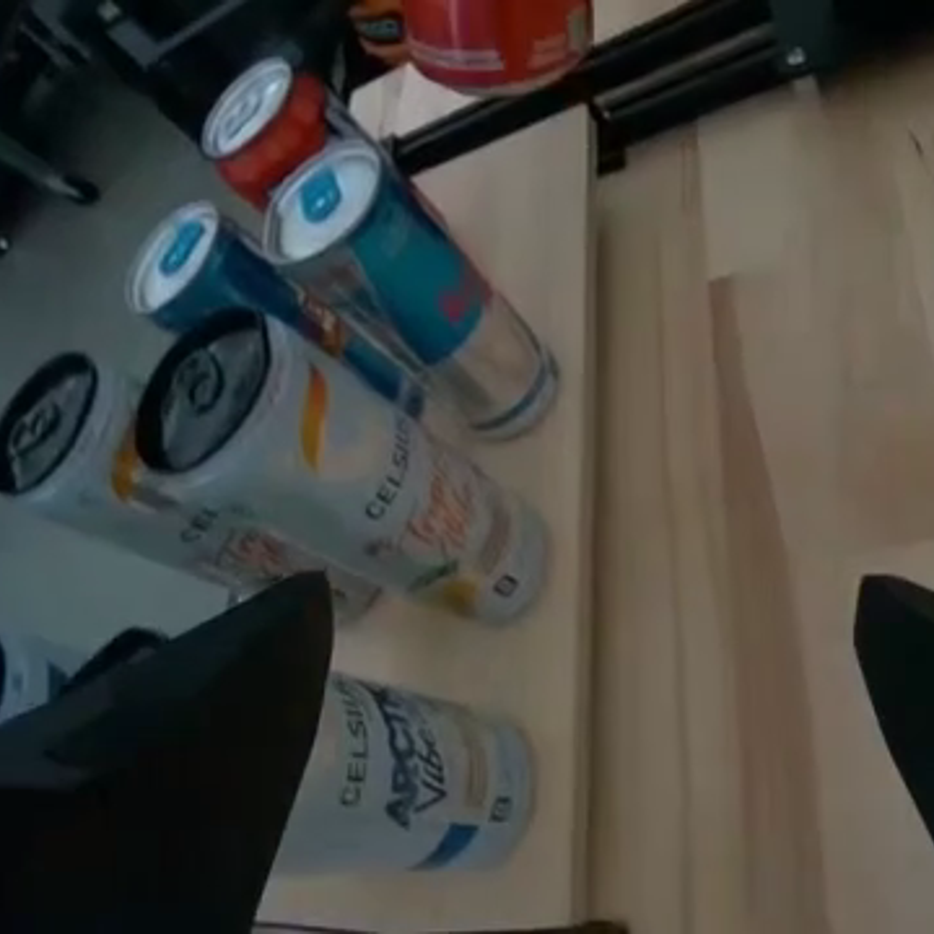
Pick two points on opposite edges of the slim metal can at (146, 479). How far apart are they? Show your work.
Real size ≈ 16.0 cm
Endpoints: (9, 407), (371, 598)
Size in pixels = √((371 − 9)² + (598 − 407)²) = 409 px
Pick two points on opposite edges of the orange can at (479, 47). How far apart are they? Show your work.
Real size ≈ 5.9 cm
Endpoints: (408, 47), (587, 47)
Size in pixels = 587 − 408 = 179 px
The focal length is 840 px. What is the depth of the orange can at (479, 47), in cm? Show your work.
Distance = focal length × real size ÷ size in pixels = 840 × 5.9 ÷ 179 = 27.7 cm
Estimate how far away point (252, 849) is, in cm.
8.2
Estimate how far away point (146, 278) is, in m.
0.33
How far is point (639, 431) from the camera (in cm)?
40.4
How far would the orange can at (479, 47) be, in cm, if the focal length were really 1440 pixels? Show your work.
Distance = focal length × real size ÷ size in pixels = 1440 × 5.9 ÷ 179 = 47.5 cm
